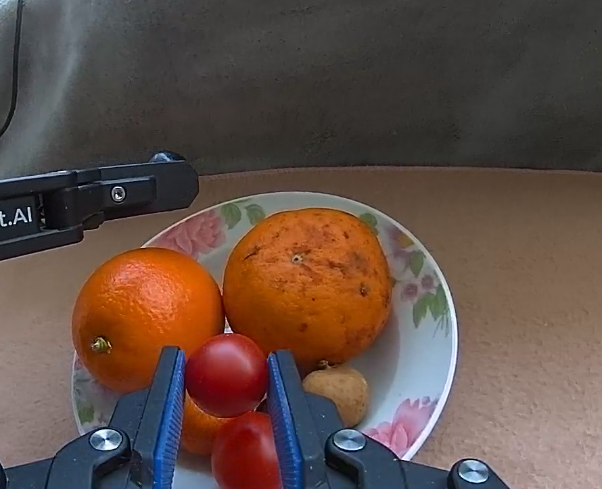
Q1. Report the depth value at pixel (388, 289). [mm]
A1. approximately 175 millimeters

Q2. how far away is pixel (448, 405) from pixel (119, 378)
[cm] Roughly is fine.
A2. approximately 14 centimeters

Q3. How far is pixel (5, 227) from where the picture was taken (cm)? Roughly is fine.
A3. approximately 8 centimeters

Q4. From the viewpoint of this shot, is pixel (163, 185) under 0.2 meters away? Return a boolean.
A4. true

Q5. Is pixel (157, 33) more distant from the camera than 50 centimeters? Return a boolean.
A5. false

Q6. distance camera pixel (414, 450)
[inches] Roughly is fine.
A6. approximately 5 inches

